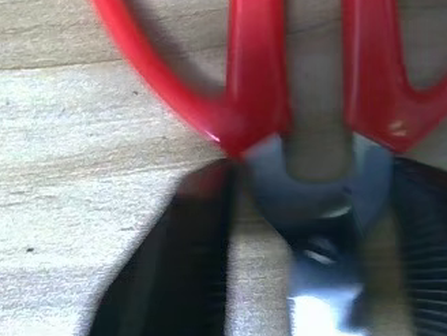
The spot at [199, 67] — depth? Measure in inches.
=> Roughly 4.0 in from the viewpoint.
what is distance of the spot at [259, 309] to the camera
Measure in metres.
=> The spot at [259, 309] sits about 0.103 m away.
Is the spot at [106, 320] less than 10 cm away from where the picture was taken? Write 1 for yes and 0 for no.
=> 1
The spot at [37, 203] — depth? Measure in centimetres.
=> It's roughly 10.9 cm from the lens.
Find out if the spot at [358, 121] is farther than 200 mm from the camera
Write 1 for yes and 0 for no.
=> 0
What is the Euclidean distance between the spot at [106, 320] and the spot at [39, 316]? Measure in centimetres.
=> It comes to 4.5 cm.
